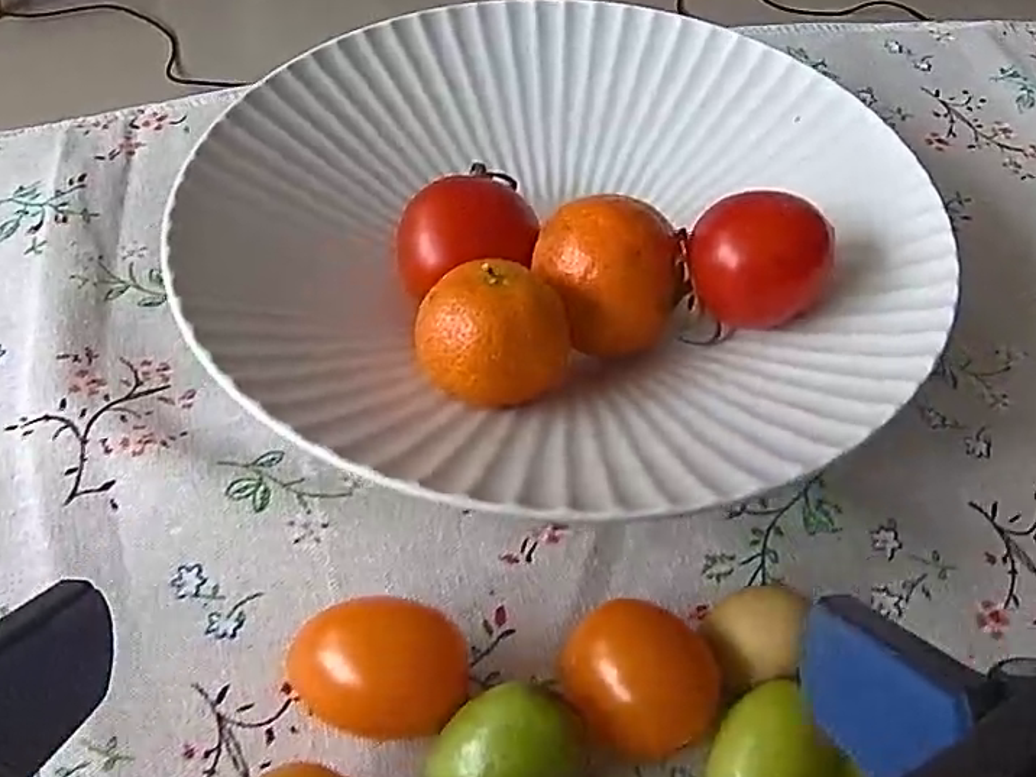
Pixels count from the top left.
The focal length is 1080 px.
1. Cropping away the half of the image with the tomato at (x=758, y=251), which half would be kept, left or right?
Left
2. If the aim is to nudge the orange at (x=492, y=334) so it ends up further from the tomato at (x=758, y=251), should the gripper contact the orange at (x=492, y=334) on its left or right side from the camera's perspective?
Right
